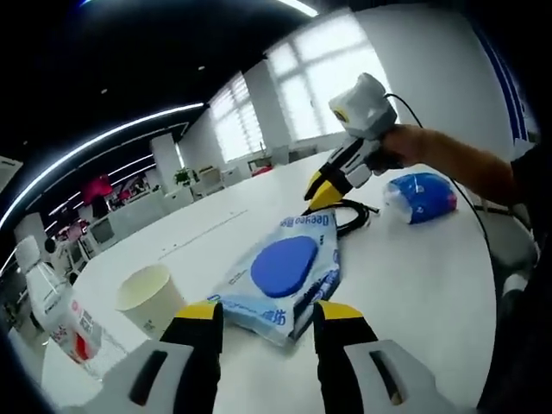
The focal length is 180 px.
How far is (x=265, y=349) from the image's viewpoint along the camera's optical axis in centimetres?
13.4

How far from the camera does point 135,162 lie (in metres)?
4.476

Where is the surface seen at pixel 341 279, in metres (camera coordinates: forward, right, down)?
(0.190, 0.077, 0.070)

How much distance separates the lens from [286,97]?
8.099 ft

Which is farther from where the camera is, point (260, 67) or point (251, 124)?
point (251, 124)

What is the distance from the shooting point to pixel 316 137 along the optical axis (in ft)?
8.070

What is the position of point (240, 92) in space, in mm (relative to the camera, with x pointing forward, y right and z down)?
(3164, -690, -2646)

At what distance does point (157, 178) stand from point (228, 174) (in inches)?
134.47

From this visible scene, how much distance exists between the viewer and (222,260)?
0.305 meters

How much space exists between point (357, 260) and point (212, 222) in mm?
431

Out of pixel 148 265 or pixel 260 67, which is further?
pixel 260 67

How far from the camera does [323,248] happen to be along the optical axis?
0.238 meters

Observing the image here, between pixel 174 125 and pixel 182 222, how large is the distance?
556.7 cm

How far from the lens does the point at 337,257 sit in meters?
0.210

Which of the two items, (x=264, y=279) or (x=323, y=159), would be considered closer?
(x=264, y=279)

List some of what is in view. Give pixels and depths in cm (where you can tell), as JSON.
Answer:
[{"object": "black cable", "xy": [354, 213]}, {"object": "pale blue wipes pack", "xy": [285, 272], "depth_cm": 21.1}, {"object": "bottle", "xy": [63, 315]}, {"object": "blue bag", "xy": [421, 196], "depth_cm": 22.6}, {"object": "paper cup", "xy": [151, 298], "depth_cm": 10.8}]

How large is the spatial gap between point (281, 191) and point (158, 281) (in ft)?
1.754

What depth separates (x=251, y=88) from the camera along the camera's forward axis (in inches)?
112.62
